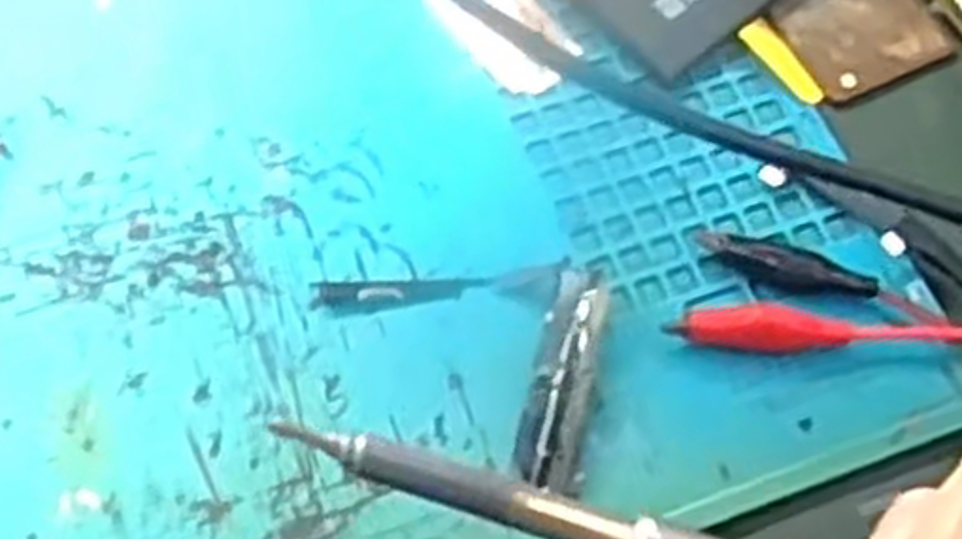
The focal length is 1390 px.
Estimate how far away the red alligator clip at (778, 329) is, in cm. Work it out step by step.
Edge pixels: (670, 329), (860, 329)
Real span ~ 4.1 cm
Span in the image = 860 - 670 = 190 px
Depth = focal length * real span / span in the image = 1390 * 4.1 / 190 = 30.0 cm
